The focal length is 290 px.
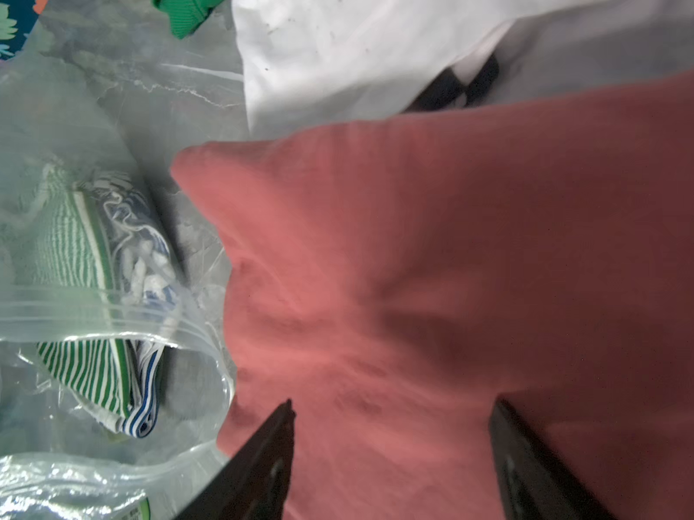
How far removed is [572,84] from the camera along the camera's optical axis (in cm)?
10.7

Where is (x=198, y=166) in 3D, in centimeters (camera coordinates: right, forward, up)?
(-6.1, 13.0, 3.7)

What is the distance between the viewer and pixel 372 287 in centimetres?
10.5

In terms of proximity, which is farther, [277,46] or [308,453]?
[277,46]

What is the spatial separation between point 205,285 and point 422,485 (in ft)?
0.726

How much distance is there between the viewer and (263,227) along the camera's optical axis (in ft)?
0.417

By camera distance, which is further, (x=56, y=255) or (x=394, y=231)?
(x=56, y=255)

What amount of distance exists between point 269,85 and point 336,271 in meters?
0.131

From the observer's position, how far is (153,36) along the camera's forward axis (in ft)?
0.904

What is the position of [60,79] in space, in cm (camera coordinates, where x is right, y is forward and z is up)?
(-34.1, 39.1, 20.4)

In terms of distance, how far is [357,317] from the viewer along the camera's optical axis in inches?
4.35

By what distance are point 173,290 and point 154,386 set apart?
92mm

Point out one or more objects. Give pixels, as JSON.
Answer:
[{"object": "salmon-red folded cloth", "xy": [495, 248]}]

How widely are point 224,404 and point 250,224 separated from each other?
197 millimetres

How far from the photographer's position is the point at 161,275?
0.266m

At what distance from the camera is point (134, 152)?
31.1cm

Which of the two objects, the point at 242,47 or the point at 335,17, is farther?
the point at 242,47

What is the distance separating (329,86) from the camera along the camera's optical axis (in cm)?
16.7
